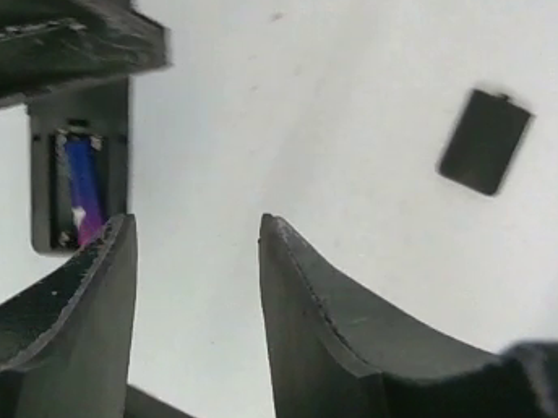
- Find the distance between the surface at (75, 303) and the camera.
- About 0.091 m
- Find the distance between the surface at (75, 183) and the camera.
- About 0.235 m
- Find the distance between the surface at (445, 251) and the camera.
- About 0.404 m
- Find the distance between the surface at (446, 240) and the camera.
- About 0.404 m
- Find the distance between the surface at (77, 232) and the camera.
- About 0.240 m
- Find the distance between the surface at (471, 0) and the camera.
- About 0.401 m
